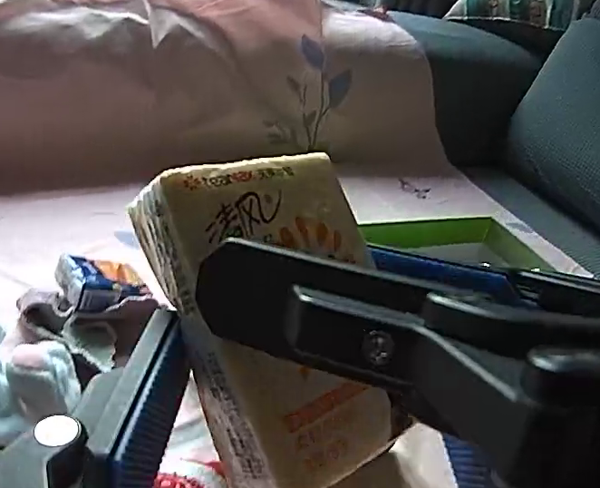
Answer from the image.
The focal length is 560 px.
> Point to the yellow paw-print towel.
no yellow paw-print towel visible
